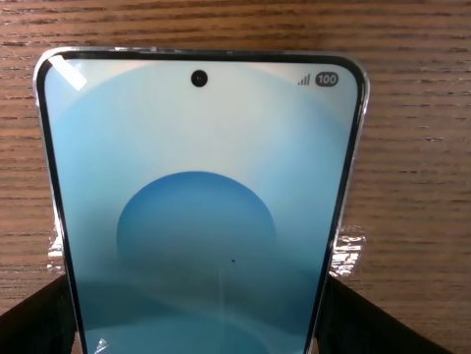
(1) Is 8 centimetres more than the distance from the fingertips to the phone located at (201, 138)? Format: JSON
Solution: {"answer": true}
